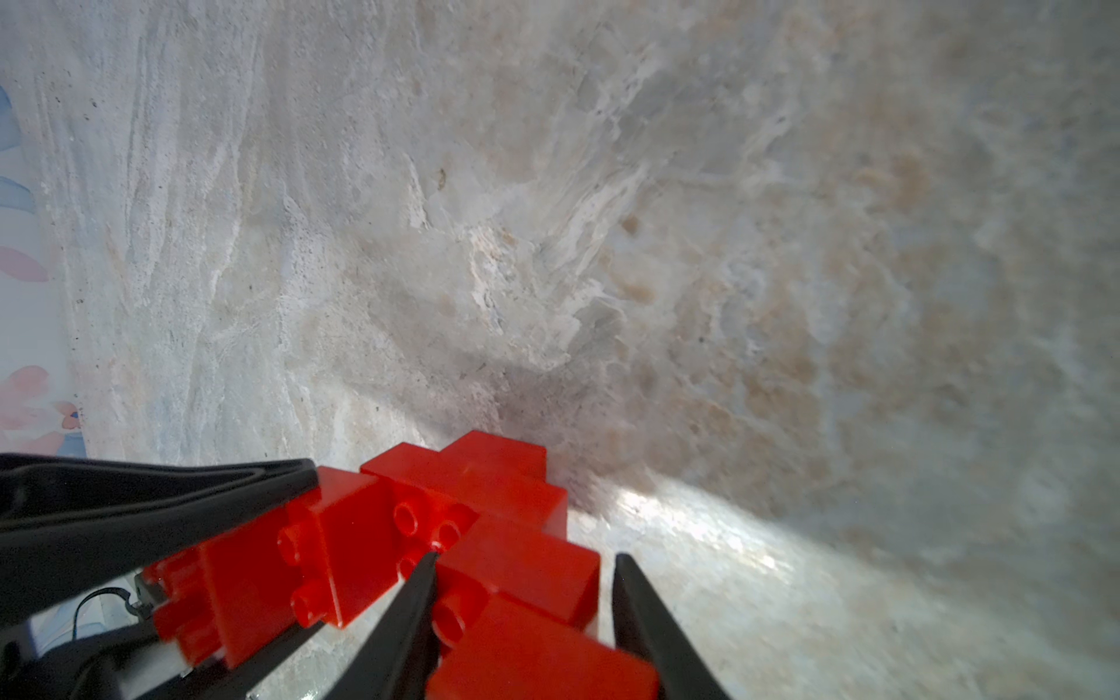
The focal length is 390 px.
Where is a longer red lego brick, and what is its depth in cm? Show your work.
Position in the image: (511, 560)
Opposite edges: (438, 579), (598, 589)
Span in pixels = √((598 - 438)² + (589 - 579)²) = 160 px
True span ≈ 3.3 cm
Distance from the camera = focal length · true span / span in pixels = 390 · 3.3 / 160 = 8.0 cm
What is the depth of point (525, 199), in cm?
12.3
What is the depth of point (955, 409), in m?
0.08
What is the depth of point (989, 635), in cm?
8.7
